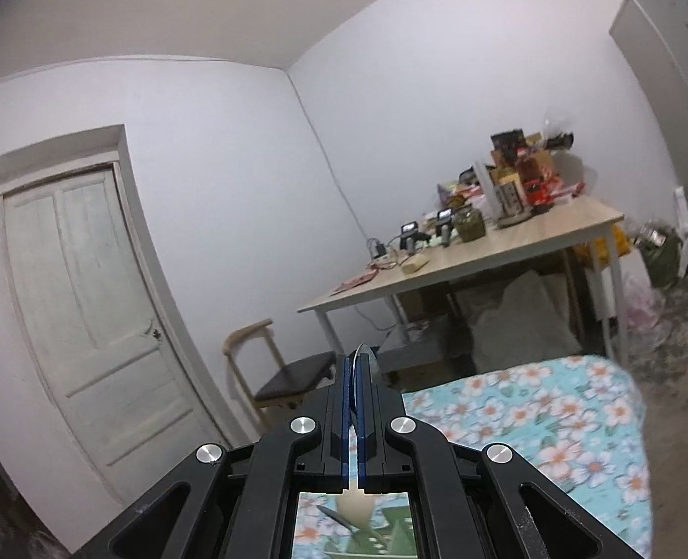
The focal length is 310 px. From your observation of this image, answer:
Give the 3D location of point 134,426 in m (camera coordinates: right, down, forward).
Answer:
(-1.095, 0.738, 1.171)

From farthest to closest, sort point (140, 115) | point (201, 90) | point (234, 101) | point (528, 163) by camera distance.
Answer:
point (234, 101), point (201, 90), point (140, 115), point (528, 163)

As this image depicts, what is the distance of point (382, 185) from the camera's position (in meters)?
2.290

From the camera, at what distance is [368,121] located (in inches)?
85.55

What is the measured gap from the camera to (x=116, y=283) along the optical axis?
1.320 m

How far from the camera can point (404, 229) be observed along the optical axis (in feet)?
4.826

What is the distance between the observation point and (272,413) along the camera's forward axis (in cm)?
150.8

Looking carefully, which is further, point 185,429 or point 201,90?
point 201,90

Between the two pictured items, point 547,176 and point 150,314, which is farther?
point 150,314

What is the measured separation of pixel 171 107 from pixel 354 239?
1728mm

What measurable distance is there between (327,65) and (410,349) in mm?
2406

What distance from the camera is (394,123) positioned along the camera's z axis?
2.063 m

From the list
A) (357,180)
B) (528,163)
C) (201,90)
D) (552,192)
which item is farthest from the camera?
(357,180)

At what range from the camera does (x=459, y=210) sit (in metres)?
1.104

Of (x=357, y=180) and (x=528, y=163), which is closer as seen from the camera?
(x=528, y=163)

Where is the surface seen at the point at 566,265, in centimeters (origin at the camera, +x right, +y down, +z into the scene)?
(108.3, -8.0, 120.9)

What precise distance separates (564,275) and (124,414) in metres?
2.228

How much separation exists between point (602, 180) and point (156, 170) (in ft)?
8.687

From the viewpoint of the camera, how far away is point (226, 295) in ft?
5.087

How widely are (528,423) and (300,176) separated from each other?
218.5cm

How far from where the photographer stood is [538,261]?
56.20 inches

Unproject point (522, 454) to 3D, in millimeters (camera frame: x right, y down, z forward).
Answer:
(262, 258, 343)

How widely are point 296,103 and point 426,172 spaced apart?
1366mm
